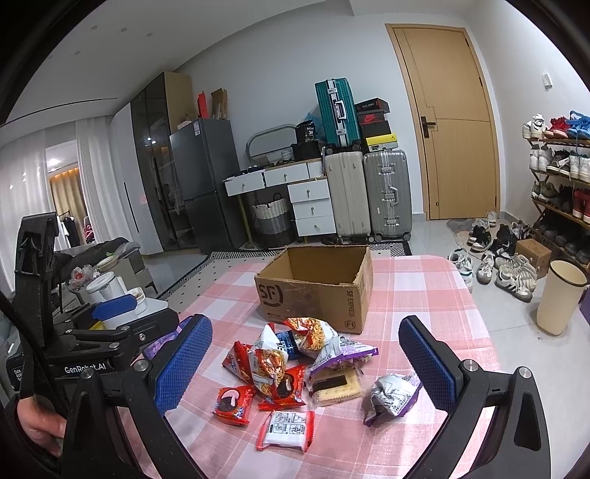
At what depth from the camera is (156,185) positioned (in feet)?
7.209

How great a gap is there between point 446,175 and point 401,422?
2368 mm

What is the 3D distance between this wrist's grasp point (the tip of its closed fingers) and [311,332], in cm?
19.7

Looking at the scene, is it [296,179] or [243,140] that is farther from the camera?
[243,140]

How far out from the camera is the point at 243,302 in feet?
1.730

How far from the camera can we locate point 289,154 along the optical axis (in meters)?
1.930

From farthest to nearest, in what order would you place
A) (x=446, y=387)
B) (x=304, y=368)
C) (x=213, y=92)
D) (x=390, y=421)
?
1. (x=213, y=92)
2. (x=304, y=368)
3. (x=390, y=421)
4. (x=446, y=387)

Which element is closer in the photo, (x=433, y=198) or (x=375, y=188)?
(x=375, y=188)

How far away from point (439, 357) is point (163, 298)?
195.0 cm

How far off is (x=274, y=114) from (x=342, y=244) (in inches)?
57.34

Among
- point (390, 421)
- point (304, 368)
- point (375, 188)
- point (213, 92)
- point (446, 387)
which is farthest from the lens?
point (213, 92)

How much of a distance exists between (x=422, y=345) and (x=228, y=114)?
2641mm

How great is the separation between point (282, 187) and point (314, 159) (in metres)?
0.458

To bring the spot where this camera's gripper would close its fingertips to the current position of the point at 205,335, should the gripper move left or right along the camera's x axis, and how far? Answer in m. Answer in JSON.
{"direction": "left", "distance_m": 0.050}

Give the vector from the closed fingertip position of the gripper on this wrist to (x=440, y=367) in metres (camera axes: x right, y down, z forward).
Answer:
(0.049, 0.005, -0.064)

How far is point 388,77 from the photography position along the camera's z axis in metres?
1.597

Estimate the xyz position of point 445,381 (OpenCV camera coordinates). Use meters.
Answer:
(0.049, 0.045, 0.059)

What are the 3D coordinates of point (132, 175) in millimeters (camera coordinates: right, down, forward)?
(-2281, -1031, 2203)

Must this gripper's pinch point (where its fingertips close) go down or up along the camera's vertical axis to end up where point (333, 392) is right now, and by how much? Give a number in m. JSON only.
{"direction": "down", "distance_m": 0.144}

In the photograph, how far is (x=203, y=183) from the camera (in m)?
1.932

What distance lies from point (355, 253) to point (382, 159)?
4.565 feet

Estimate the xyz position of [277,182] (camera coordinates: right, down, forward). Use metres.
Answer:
(-0.235, -0.597, 1.838)

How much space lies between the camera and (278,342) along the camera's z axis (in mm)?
292

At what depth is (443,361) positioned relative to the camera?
6.6 cm

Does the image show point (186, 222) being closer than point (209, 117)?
No

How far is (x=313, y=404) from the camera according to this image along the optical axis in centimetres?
25.1

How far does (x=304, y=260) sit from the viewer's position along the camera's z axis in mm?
528
